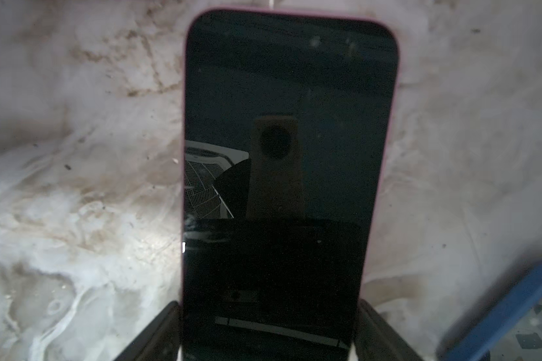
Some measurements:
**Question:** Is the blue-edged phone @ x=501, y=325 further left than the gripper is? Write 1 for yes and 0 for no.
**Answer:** 0

